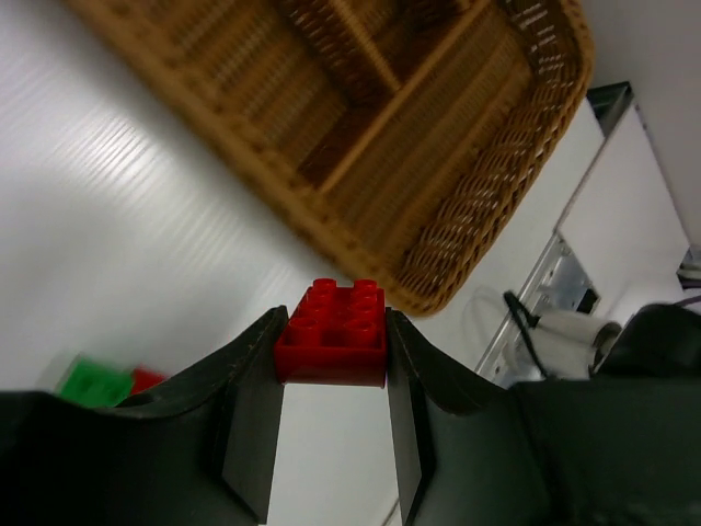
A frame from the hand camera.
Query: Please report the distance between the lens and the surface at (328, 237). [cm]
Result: 24.7
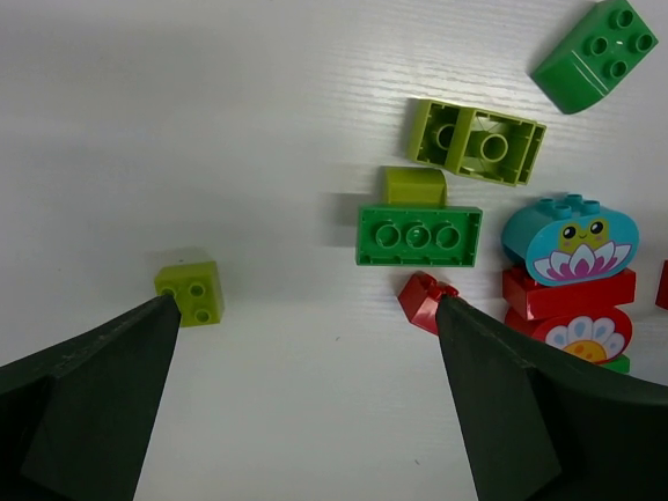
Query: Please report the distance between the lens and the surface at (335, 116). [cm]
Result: 24.1
